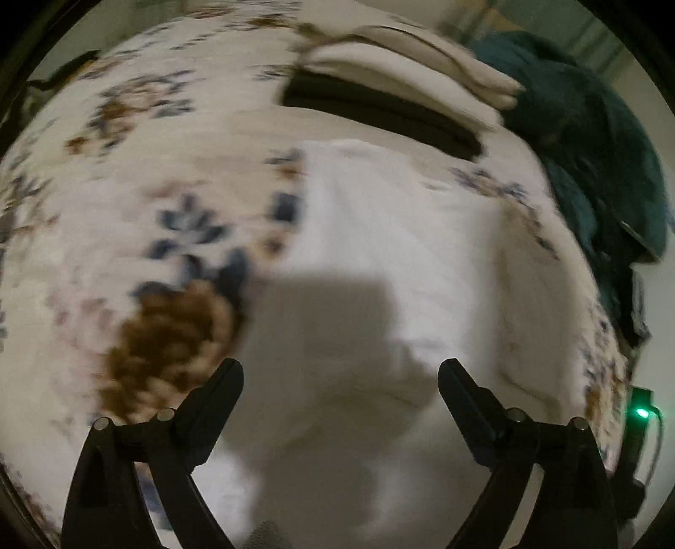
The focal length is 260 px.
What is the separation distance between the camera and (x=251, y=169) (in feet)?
0.85

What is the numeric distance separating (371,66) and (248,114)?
7.28 inches

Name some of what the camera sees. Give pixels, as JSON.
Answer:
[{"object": "green light", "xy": [641, 412]}]

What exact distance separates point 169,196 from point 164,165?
57 mm

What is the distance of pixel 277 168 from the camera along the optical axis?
267 millimetres

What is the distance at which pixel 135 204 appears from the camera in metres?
0.20

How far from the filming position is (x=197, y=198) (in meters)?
0.23

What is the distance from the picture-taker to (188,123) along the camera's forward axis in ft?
0.87

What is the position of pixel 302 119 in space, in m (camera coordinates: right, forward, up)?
(-0.050, 0.300, 0.231)

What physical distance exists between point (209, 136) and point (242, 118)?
5.8 centimetres

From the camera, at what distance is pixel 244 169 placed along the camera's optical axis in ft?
0.84

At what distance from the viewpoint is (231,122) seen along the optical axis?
282 mm

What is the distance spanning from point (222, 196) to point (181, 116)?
0.20 meters

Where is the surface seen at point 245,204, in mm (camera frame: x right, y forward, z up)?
(-93, 239, 83)

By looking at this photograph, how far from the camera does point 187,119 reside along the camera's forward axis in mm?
269
